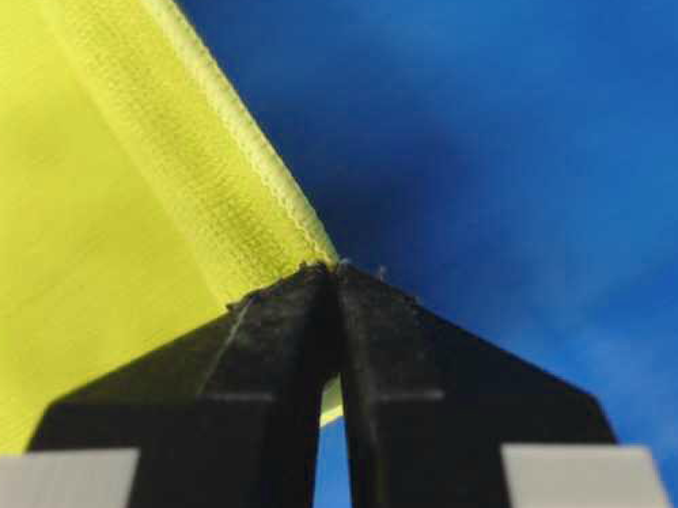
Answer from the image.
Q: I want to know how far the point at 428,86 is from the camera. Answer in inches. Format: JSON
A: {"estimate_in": 9.2}
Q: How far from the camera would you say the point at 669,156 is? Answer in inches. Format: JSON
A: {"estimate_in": 9.1}
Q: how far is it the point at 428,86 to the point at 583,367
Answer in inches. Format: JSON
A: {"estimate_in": 3.3}
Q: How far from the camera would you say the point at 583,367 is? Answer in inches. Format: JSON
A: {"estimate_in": 8.9}
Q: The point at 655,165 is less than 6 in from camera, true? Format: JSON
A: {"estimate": false}
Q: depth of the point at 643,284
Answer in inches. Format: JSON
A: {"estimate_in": 9.0}
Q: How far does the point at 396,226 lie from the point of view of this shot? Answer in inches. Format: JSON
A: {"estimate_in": 9.1}
